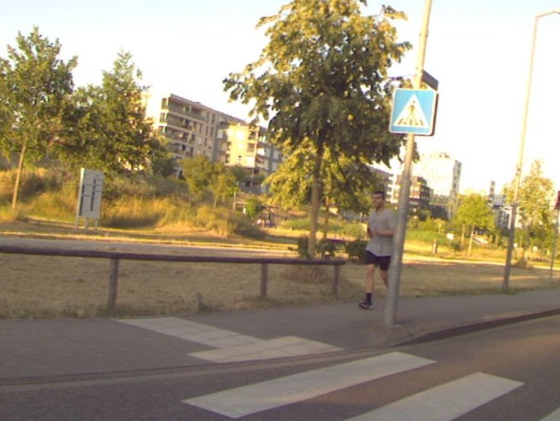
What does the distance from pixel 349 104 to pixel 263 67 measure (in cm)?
196

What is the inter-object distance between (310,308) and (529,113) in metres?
11.3

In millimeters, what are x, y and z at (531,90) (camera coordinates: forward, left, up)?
(20427, -6638, 3028)

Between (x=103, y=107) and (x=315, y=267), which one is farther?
(x=103, y=107)

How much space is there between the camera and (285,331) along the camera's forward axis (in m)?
9.54

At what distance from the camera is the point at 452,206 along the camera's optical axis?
243ft

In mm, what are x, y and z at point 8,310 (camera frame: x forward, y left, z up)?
(8915, 3186, -1137)

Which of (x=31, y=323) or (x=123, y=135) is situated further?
(x=123, y=135)

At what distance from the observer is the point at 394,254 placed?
1214 centimetres

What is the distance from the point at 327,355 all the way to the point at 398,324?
2.79m

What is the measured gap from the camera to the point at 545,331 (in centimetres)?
1393

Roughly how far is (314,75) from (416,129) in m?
4.56

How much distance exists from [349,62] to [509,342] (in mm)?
6360

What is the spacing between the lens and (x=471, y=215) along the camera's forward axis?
214ft

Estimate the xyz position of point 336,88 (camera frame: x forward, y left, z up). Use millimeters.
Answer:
(15223, -1113, 2324)

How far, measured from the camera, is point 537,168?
44241mm

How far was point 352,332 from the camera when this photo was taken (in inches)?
396

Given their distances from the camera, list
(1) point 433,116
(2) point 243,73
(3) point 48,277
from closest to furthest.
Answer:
(1) point 433,116 < (3) point 48,277 < (2) point 243,73

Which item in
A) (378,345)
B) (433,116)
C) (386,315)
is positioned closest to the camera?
(378,345)

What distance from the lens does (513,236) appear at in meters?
20.3

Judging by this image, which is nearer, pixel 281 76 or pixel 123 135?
pixel 281 76

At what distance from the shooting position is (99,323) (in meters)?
8.69

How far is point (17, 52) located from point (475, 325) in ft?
67.3
